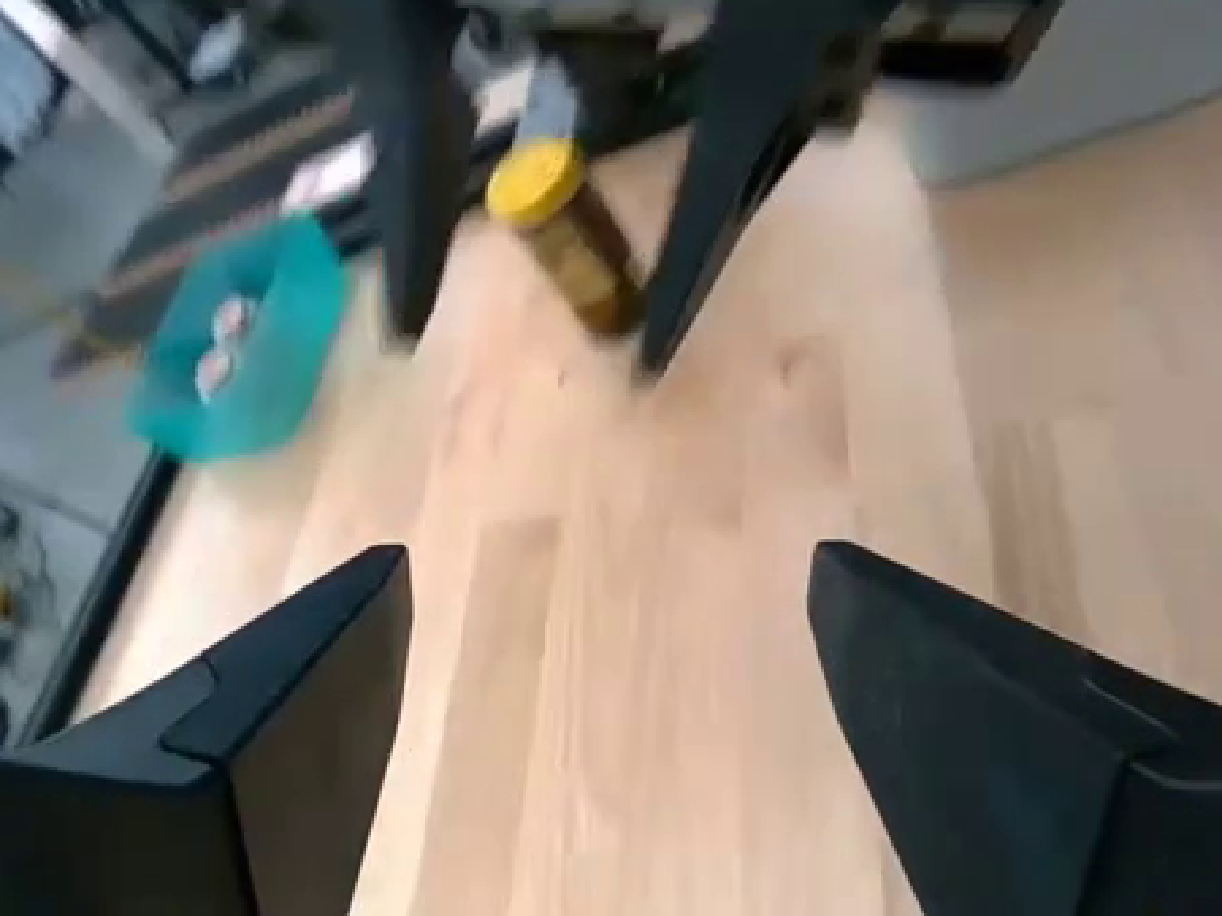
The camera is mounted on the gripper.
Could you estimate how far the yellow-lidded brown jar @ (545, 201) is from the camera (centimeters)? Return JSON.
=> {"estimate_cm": 41.8}
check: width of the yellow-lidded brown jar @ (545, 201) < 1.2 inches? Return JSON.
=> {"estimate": false}
